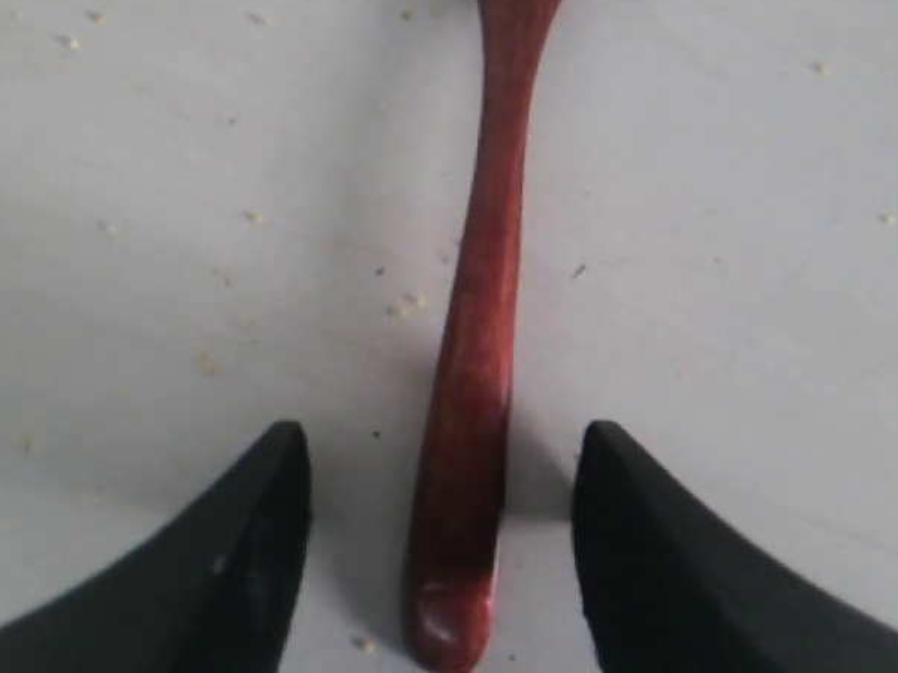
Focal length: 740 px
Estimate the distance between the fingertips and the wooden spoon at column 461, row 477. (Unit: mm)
About 5 mm.
